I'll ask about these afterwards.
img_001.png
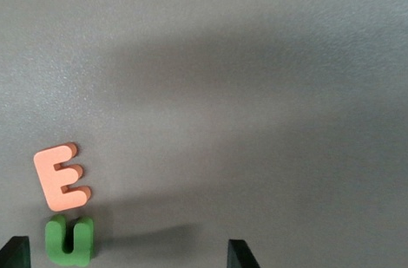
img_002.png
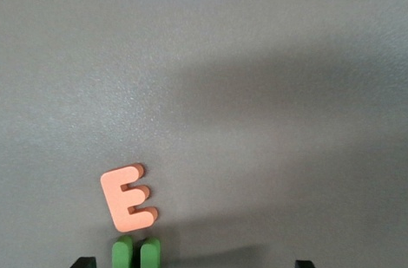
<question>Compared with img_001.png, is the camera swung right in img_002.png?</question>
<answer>no</answer>
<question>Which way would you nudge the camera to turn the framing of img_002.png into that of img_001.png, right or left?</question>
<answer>right</answer>
